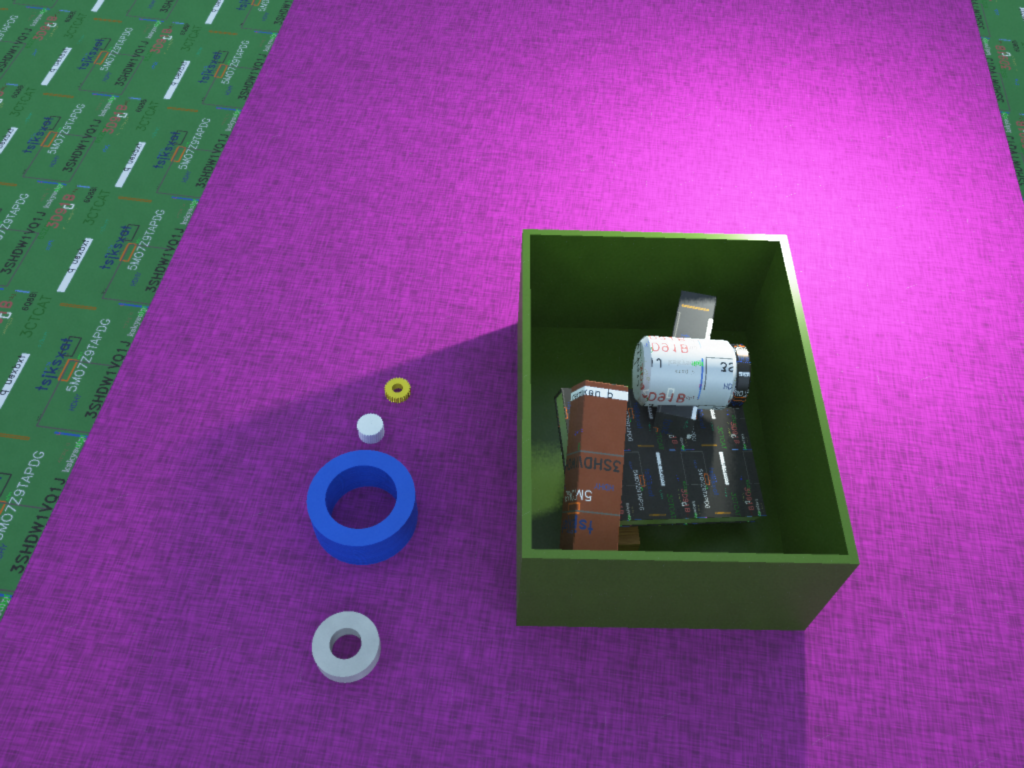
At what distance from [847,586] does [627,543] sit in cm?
24.3

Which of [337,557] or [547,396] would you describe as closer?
[337,557]

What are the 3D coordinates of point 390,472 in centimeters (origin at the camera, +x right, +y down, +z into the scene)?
(-13.1, 9.6, 99.1)

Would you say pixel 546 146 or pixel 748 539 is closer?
pixel 748 539

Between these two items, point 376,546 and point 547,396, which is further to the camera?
point 547,396

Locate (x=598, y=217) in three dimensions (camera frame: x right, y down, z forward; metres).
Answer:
(0.122, -0.234, 1.286)

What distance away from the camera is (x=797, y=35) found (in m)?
1.543

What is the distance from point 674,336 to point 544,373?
18.5cm

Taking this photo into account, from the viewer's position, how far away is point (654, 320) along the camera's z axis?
1156 mm

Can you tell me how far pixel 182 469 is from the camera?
1041 mm

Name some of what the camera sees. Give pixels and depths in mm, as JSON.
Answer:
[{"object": "box", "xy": [594, 467], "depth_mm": 882}]

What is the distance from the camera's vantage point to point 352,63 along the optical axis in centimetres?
146.8

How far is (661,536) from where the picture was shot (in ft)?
3.300

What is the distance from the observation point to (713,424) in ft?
3.298

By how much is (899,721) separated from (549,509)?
16.08 inches

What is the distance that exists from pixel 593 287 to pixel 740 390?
0.805ft

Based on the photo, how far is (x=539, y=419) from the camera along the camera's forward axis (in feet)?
3.571

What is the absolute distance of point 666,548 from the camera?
998 mm
